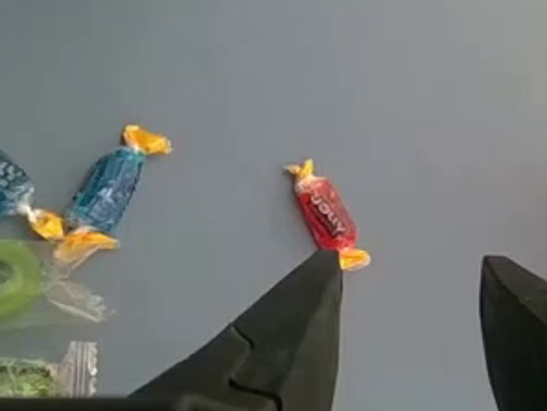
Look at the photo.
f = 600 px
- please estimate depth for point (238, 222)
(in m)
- Looks like 0.242 m.
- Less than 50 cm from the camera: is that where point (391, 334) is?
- yes
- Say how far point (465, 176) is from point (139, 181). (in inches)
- That's roughly 6.9 in.
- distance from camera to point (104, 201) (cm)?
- The camera is 21.4 cm from point (104, 201).
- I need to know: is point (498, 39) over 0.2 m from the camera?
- yes
